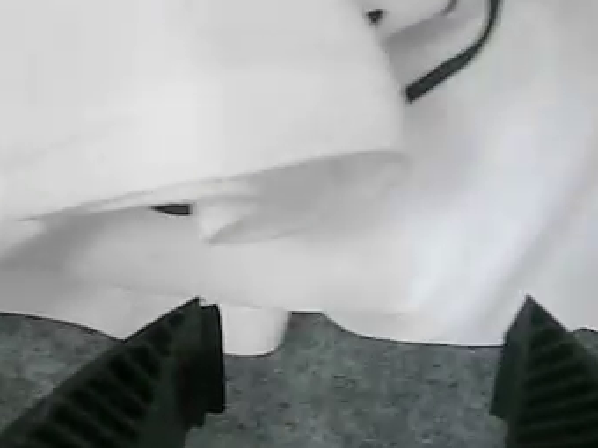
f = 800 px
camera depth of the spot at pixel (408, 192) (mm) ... 192
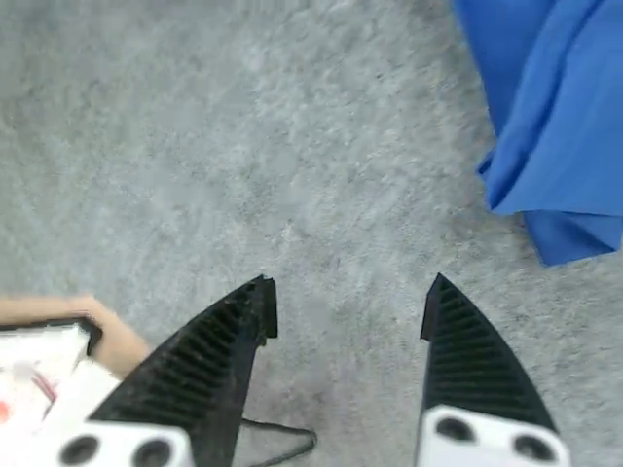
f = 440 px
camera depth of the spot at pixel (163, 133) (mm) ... 185
